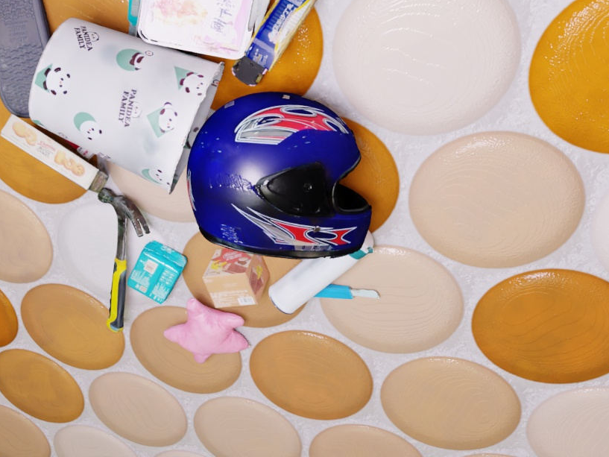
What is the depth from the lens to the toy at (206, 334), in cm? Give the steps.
Edge pixels: (187, 301), (248, 347)
Physical span across the line of sight ≈ 16.3 cm
Apparent span = sqrt((248 - 187)^2 + (347 - 301)^2) = 76 px
Focal length ≈ 680 px
Distance from the camera = focal length * physical span / apparent span = 680 * 16.3 / 76 = 145.8 cm
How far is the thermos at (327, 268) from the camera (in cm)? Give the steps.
Edge pixels: (275, 306), (370, 232)
Physical span across the line of sight ≈ 22.3 cm
Apparent span = sqrt((370 - 275)^2 + (306 - 232)^2) = 120 px
Distance from the camera = focal length * physical span / apparent span = 680 * 22.3 / 120 = 126.4 cm
